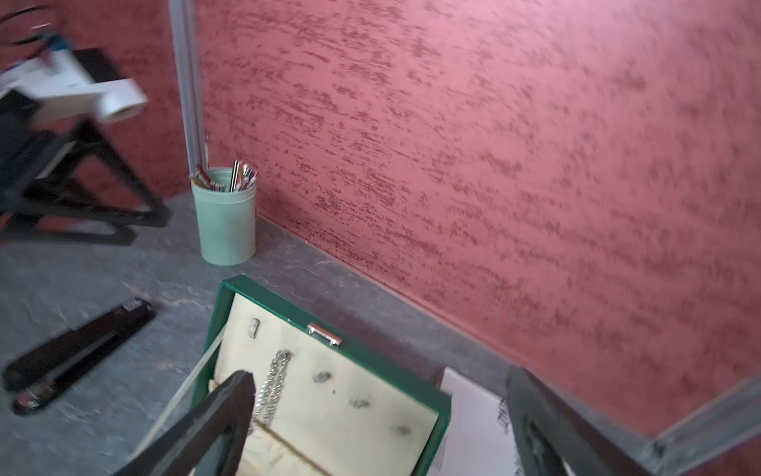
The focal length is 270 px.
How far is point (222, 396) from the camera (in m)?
0.08
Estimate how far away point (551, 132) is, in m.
0.39
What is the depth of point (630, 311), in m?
0.43
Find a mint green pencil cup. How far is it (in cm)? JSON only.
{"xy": [227, 223], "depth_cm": 50.4}
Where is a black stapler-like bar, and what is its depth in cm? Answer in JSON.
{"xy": [79, 354], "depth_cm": 33.2}
